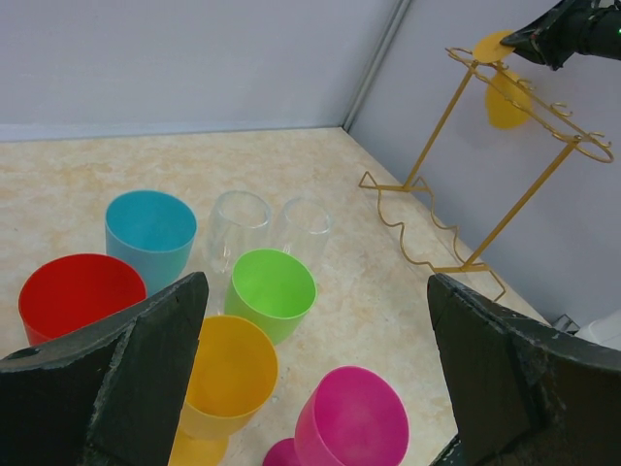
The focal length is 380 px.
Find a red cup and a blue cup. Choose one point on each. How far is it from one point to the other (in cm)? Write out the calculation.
Red cup: at (74, 291), depth ≈ 31.4 cm
Blue cup: at (149, 223), depth ≈ 40.3 cm
Offset across the image ≈ 6.4 cm
Depth offset = 40.3 - 31.4 = 8.9 cm
Total distance = √(offset across the image² + depth offset²) = √(6.4² + 8.9²) = 11.0 cm
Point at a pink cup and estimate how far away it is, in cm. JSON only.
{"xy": [352, 421], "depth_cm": 34.7}
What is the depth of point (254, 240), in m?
0.391
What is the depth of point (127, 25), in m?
0.603
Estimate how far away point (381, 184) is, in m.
0.912
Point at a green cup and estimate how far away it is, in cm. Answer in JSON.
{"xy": [273, 288], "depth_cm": 41.2}
